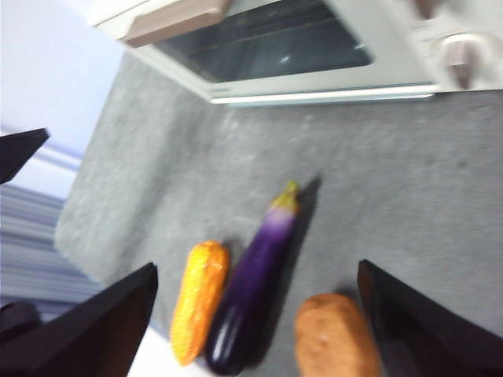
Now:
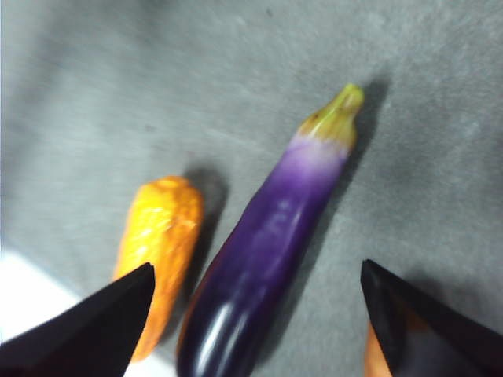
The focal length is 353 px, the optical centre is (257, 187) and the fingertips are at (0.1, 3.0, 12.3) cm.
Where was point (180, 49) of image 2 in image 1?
[223, 175]
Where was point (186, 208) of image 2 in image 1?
[216, 256]
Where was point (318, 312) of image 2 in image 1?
[291, 320]
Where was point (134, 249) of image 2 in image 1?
[187, 283]
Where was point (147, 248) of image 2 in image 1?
[193, 281]
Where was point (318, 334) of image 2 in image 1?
[291, 335]
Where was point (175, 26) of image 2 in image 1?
[221, 164]
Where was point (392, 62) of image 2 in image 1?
[322, 168]
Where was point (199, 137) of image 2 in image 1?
[230, 221]
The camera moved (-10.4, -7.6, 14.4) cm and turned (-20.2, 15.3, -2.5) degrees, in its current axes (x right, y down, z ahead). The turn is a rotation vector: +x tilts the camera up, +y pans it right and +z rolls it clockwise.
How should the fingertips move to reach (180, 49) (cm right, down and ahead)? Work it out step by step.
Same point in image 1: (223, 175)
Lens distortion: small
With the camera's turn undone = (223, 175) rotated by (20.2, -15.3, 2.5) degrees = (118, 33)
Parallax in x = 118 − 180 = -62 px
Pixels from centre = 118 − 257 = -139 px
Depth = (focal length × move right − pixels from centre × move ahead) / parallax = (353 × (-10.4) − (-139) × 14.4) / (-62) = (-3671.2 − (-2001.6)) / (-62) = -1669.6 / (-62) = 26.9 cm
Right of the camera = (x − centre x) × depth / focal length = (180 − 257) × 26.9 / 353 = -5.9 cm
Down from the camera = (y − centre y) × depth / focal length = (49 − 187) × 26.9 / 353 = -10.5 cm
From the fingertips = (right, down, depth) − fingertips = (-5.9, -10.5, 26.9) − (0.1, 3.0, 12.3) = (-6.0, -13.5, 14.6) cm
Would the fingertips close on that exact spot? no
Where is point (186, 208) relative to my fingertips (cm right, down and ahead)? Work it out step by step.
Same point in image 1: (216, 256)
Lens distortion: small
With the camera's turn undone = (216, 256) rotated by (20.2, -15.3, 2.5) degrees = (114, 126)
Parallax in y = 126 − 208 = -82 px
Pixels from centre = 126 − 187 = -61 px
Depth = (focal length × move down − pixels from centre × move ahead) / parallax = (353 × (-7.6) − (-61) × 14.4) / (-82) = (-2682.8 − (-878.4)) / (-82) = -1804.4 / (-82) = 22.0 cm
Right of the camera = (x − centre x) × depth / focal length = (186 − 257) × 22.0 / 353 = -4.4 cm
Down from the camera = (y − centre y) × depth / focal length = (208 − 187) × 22.0 / 353 = 1.3 cm
From the fingertips = (right, down, depth) − fingertips = (-4.4, 1.3, 22.0) − (0.1, 3.0, 12.3) = (-4.5, -1.7, 9.7) cm
Would the fingertips close on that exact spot? no
